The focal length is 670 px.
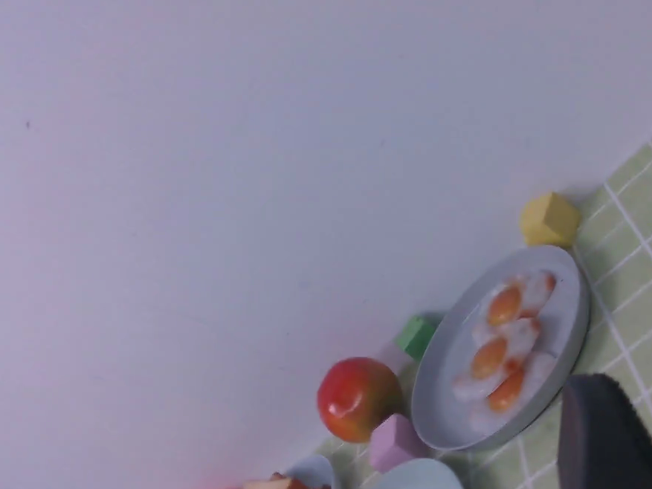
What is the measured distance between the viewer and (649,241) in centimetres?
45.5

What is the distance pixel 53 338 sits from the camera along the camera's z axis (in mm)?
685

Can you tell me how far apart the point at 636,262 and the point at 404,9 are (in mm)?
251

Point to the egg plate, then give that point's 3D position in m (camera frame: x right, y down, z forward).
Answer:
(558,354), at (0.164, 0.078, 0.461)

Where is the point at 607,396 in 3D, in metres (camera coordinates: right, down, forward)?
(0.042, 0.023, 0.096)

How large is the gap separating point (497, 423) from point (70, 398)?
459mm

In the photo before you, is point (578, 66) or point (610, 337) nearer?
point (610, 337)

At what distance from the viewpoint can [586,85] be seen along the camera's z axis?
1.706ft

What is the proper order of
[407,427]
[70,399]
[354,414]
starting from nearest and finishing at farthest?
[407,427], [354,414], [70,399]

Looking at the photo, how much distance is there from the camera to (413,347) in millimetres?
610

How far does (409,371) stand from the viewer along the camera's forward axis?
0.643 m

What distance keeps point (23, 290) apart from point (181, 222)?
17.1cm

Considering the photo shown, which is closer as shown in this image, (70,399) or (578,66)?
(578,66)

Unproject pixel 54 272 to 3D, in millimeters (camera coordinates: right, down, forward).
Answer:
(-246, 26, 646)

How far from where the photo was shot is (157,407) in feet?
2.365

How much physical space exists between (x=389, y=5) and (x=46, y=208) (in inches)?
13.39

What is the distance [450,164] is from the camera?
0.564 meters

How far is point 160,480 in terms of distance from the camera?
77.4 centimetres
